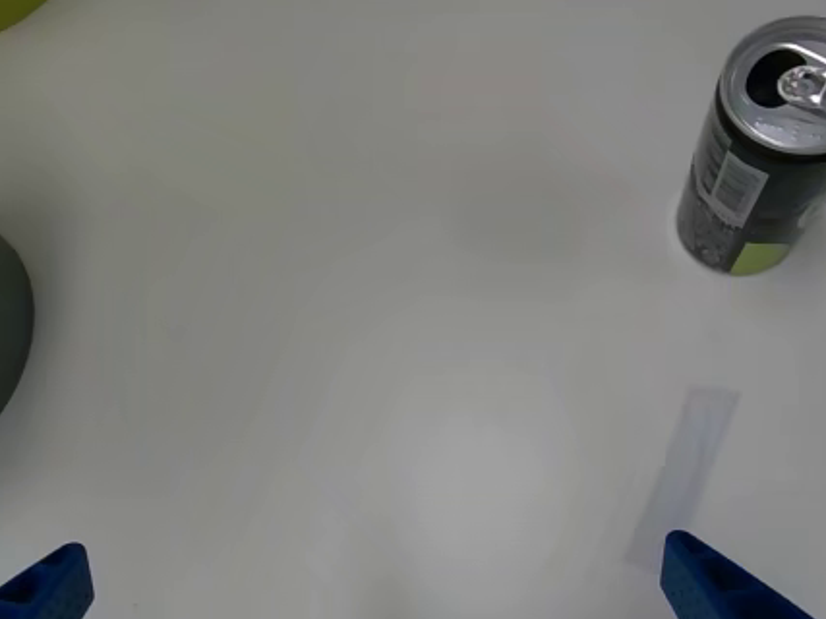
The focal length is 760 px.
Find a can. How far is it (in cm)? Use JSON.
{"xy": [778, 124], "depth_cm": 24.8}
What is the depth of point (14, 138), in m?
0.453
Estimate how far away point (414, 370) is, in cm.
35.8
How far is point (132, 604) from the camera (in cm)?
35.4
